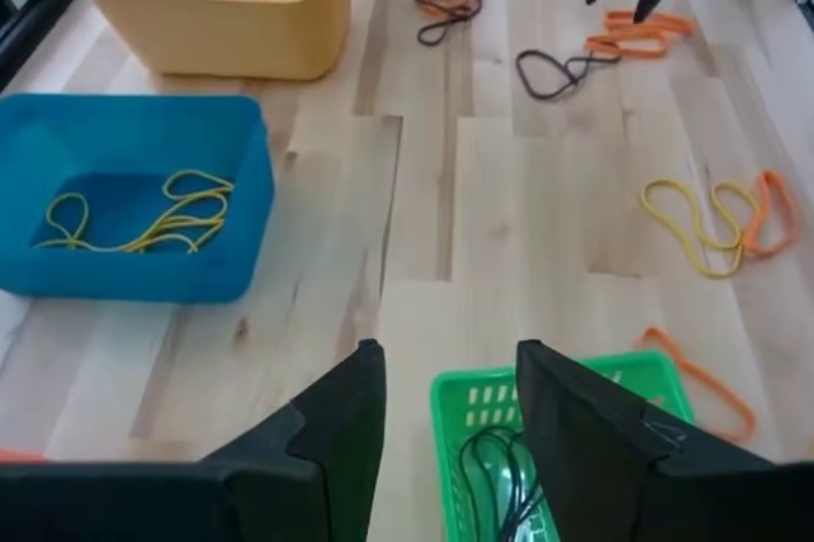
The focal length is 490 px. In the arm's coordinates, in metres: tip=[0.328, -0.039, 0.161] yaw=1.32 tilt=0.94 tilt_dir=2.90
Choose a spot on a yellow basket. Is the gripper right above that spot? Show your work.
Yellow basket: pixel (234, 38)
Going straight down, the gripper lands at: (437, 471)
Offset right in the image ~ -0.151 m
Offset up in the image ~ 0.324 m
Image right, in the arm's axes = (cos(yaw), sin(yaw)) = (cos(1.32), sin(1.32)) = (0.248, 0.969)
Image up, in the arm's axes = (-sin(yaw), cos(yaw)) = (-0.969, 0.248)
Move = offset right * image right + offset up * image up = -0.151 * (0.248, 0.969) + 0.324 * (-0.969, 0.248) = (-0.351, -0.066) m
Target = tip + move = (0.328, -0.039) + (-0.351, -0.066) = (-0.023, -0.105) m
Distance to move = sqrt((-0.351)**2 + (-0.066)**2) = 0.357 m
Lined up (within 0.02 m)? 0.357 >= 0.02, so no
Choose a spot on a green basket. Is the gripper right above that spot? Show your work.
Green basket: pixel (472, 393)
Going straight down, the gripper lands at: (437, 471)
Offset right in the image ~ 0.018 m
Offset up in the image ~ 0.038 m
Image right, in the arm's axes = (cos(yaw), sin(yaw)) = (cos(1.32), sin(1.32)) = (0.248, 0.969)
Image up, in the arm's axes = (-sin(yaw), cos(yaw)) = (-0.969, 0.248)
Move = offset right * image right + offset up * image up = 0.018 * (0.248, 0.969) + 0.038 * (-0.969, 0.248) = (-0.032, 0.027) m
Target = tip + move = (0.328, -0.039) + (-0.032, 0.027) = (0.296, -0.012) m
Distance to move = sqrt((-0.032)**2 + 0.027**2) = 0.042 m
Lined up (within 0.02 m)? 0.042 >= 0.02, so no
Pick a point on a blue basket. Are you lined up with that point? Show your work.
Blue basket: pixel (50, 143)
Going straight down, the gripper lands at: (437, 471)
Offset right in the image ~ -0.271 m
Offset up in the image ~ 0.227 m
Image right, in the arm's axes = (cos(yaw), sin(yaw)) = (cos(1.32), sin(1.32)) = (0.248, 0.969)
Image up, in the arm's axes = (-sin(yaw), cos(yaw)) = (-0.969, 0.248)
Move = offset right * image right + offset up * image up = -0.271 * (0.248, 0.969) + 0.227 * (-0.969, 0.248) = (-0.287, -0.206) m
Target = tip + move = (0.328, -0.039) + (-0.287, -0.206) = (0.041, -0.245) m
Distance to move = sqrt((-0.287)**2 + (-0.206)**2) = 0.353 m
Lined up (within 0.02 m)? 0.353 >= 0.02, so no
